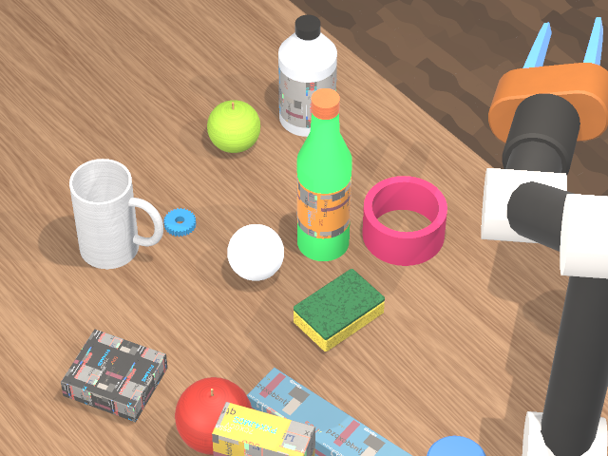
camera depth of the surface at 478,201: 6.4ft
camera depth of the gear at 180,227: 6.3ft
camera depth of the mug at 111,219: 6.0ft
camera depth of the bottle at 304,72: 6.3ft
